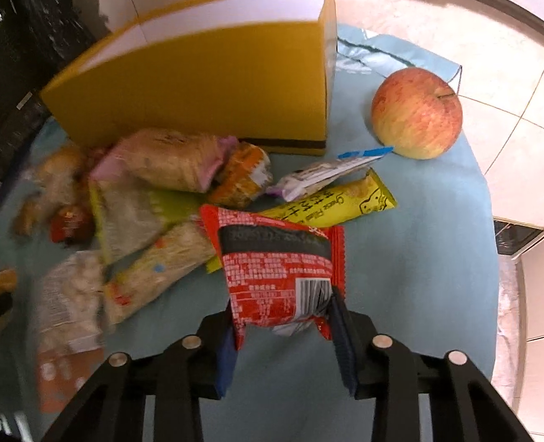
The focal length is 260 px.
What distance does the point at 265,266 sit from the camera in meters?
0.094

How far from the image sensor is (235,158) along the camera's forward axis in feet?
0.596

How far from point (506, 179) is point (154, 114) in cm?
79.8

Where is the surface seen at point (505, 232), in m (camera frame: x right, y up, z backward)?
(0.881, -0.036, -0.674)

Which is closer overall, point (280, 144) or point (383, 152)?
point (383, 152)

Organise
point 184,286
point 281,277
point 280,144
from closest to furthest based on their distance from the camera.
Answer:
point 281,277, point 184,286, point 280,144

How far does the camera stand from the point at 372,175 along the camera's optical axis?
0.175 meters

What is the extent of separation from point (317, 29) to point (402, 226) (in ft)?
0.478

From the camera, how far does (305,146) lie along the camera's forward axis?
8.17 inches

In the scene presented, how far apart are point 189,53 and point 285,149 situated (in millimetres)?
115

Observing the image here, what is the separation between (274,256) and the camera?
97 mm

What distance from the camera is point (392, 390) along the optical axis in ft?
0.162

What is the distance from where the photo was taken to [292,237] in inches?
4.10

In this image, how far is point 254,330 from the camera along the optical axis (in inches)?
6.19

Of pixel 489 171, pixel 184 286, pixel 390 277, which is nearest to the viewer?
pixel 390 277

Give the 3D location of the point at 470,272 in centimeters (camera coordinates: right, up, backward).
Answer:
(14.3, -3.7, -14.3)

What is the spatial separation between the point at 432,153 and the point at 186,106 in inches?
7.88

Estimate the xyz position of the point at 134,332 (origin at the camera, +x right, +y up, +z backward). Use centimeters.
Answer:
(-10.9, -8.6, -16.7)

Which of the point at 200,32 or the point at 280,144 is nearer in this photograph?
the point at 200,32

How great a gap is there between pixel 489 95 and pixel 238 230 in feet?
1.794

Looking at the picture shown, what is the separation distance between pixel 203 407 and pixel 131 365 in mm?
107

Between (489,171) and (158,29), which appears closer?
(158,29)

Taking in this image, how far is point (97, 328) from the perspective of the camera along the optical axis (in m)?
0.147
